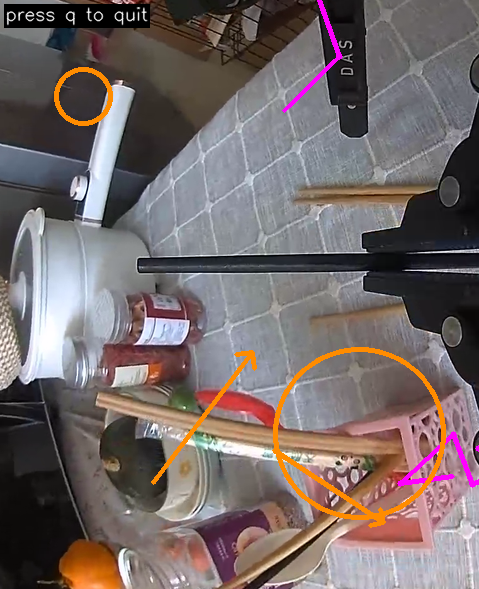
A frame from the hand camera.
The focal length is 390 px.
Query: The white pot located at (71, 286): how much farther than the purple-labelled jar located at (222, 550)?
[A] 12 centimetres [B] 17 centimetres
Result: B
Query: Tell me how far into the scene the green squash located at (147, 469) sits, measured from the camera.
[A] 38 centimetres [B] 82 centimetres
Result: A
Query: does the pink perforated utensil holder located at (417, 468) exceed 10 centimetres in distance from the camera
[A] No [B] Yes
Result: B
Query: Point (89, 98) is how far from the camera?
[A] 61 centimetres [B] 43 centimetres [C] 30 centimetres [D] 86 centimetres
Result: D
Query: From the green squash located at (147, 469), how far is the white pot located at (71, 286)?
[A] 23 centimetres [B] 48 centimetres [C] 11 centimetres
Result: A
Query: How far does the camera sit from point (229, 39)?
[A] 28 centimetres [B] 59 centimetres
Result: B
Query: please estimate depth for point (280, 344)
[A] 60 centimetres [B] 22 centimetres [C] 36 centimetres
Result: C
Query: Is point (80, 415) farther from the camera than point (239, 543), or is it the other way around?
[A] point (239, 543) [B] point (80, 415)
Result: B
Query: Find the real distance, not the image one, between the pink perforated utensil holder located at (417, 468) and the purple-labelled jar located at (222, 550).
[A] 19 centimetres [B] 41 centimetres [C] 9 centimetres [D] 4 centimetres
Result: A
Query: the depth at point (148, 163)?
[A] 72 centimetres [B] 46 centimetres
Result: A
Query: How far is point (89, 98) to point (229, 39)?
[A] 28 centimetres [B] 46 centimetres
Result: B
